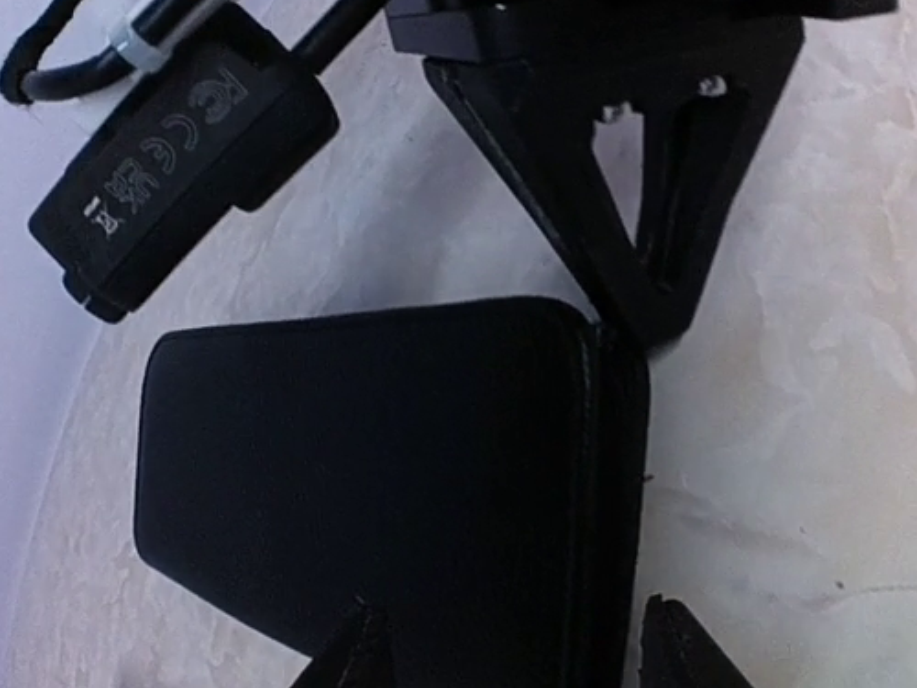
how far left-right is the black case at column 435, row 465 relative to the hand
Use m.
Left 0.018 m

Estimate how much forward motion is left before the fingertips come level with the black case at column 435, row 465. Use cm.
5.6 cm

